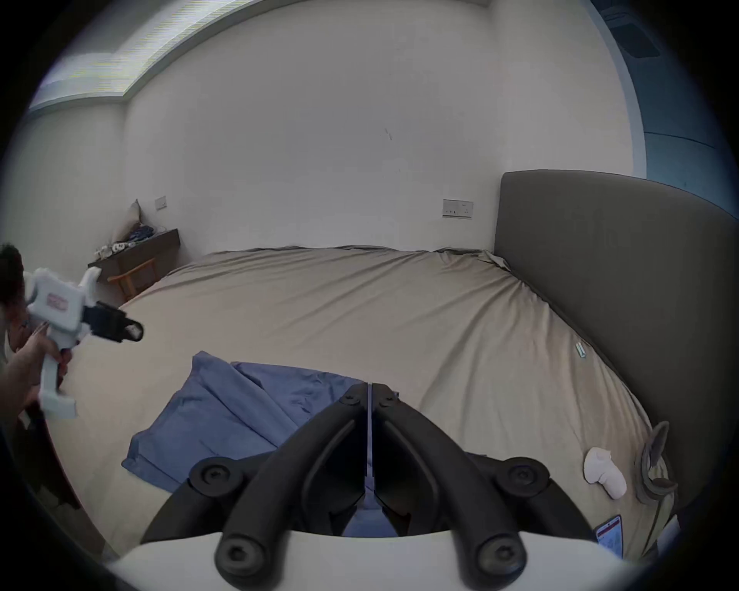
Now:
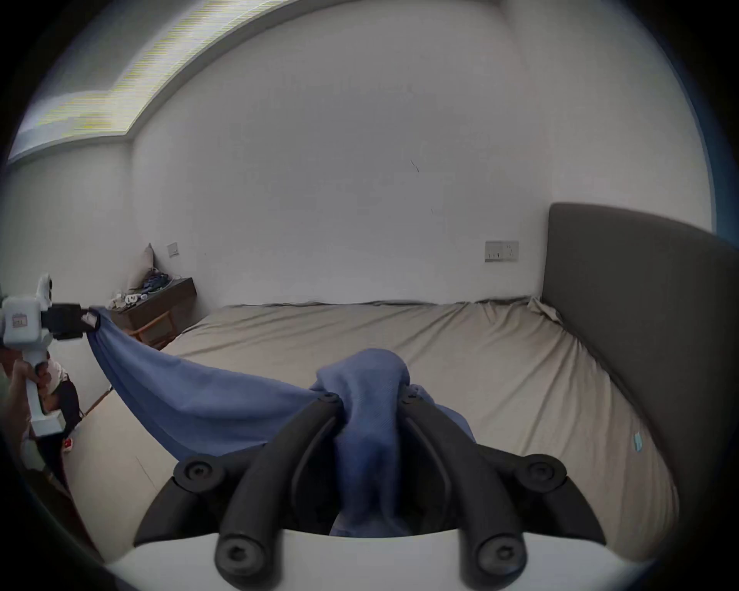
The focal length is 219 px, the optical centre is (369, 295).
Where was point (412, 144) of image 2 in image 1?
[387, 116]
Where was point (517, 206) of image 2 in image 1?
[473, 173]
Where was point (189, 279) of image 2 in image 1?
[175, 230]
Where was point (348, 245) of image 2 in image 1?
[325, 196]
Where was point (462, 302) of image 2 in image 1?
[421, 250]
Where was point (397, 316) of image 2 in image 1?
[363, 255]
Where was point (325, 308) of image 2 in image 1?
[301, 251]
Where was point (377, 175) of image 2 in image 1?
[355, 139]
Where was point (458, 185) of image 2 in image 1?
[422, 152]
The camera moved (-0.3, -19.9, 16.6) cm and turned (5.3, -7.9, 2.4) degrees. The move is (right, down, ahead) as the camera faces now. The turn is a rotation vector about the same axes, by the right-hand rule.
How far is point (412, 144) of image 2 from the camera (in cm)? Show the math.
Same point in image 1: (387, 116)
Lens distortion: too large to triangulate
Depth: about 79.3 cm
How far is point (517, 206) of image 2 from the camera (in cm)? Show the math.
Same point in image 1: (473, 173)
Lens distortion: too large to triangulate
Depth: about 80.3 cm
